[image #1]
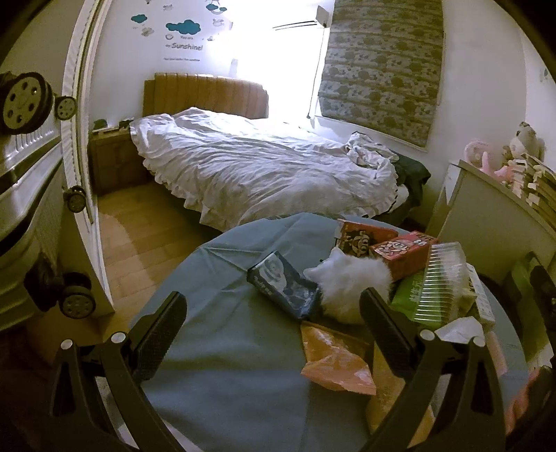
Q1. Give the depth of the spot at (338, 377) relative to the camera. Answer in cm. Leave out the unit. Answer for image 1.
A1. 12.4

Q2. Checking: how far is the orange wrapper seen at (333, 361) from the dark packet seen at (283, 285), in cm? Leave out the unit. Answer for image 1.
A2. 9.0

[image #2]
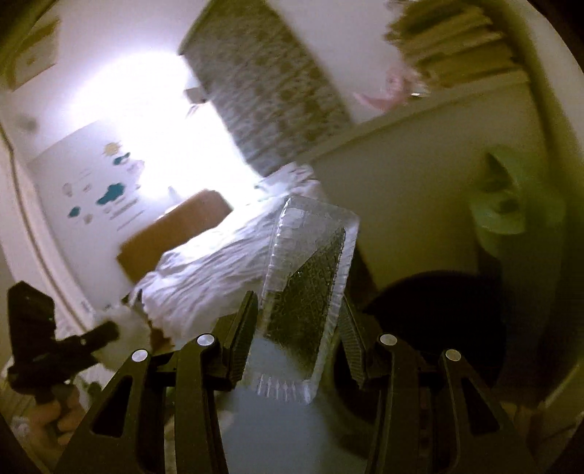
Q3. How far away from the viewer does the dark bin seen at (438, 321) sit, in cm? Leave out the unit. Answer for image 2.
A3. 32.6

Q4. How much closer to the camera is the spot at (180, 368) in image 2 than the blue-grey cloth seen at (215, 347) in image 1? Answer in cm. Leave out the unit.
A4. 8.7

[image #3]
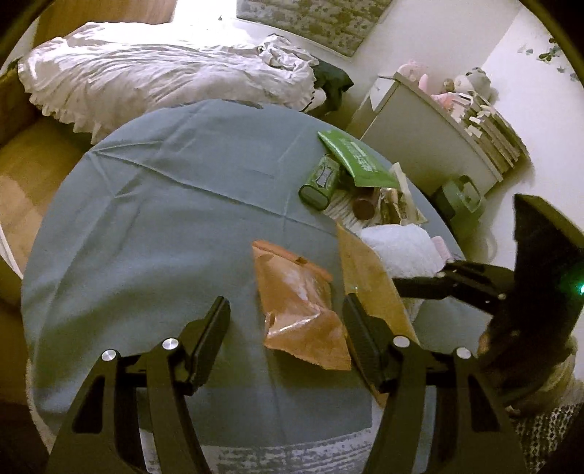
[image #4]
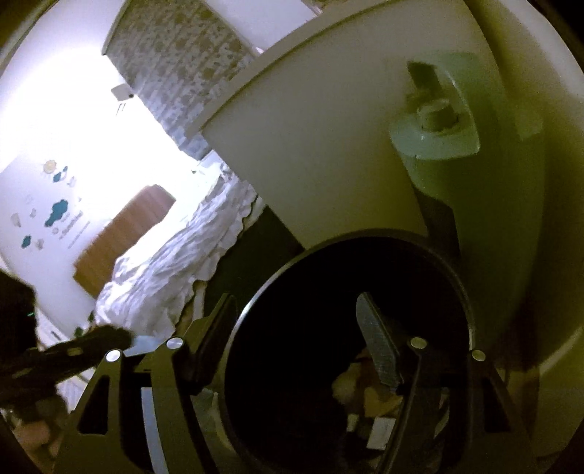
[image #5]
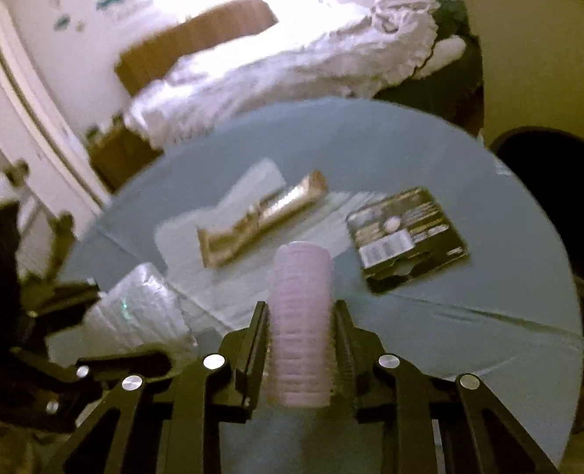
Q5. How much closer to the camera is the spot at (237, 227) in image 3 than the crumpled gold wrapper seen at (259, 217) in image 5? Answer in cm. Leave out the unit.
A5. 4.8

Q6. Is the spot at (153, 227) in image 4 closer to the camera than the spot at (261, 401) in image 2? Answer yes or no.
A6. no

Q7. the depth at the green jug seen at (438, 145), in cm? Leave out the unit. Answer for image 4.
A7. 14.7

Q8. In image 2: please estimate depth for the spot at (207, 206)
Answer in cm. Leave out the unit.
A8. 274.2

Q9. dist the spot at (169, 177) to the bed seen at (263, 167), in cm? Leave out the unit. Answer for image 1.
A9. 60.9

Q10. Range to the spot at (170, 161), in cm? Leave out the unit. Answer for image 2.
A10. 252.9

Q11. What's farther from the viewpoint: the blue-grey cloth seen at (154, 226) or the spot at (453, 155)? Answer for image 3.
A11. spot at (453, 155)

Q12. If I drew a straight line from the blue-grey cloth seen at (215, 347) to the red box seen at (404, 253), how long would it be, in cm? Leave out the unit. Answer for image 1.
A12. 21.4

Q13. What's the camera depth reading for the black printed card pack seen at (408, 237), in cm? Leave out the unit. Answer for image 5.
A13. 15.6

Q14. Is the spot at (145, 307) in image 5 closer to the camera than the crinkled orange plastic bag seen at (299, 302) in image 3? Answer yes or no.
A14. no

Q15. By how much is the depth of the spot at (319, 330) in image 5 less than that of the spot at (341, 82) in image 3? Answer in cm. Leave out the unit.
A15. 118.8

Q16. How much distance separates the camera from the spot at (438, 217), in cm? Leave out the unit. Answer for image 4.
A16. 19.9

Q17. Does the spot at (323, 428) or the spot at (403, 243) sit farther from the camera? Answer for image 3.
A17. spot at (403, 243)

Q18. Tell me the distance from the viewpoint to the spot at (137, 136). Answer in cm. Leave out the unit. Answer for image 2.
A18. 218.9

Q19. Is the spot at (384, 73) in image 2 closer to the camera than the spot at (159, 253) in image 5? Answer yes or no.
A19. no

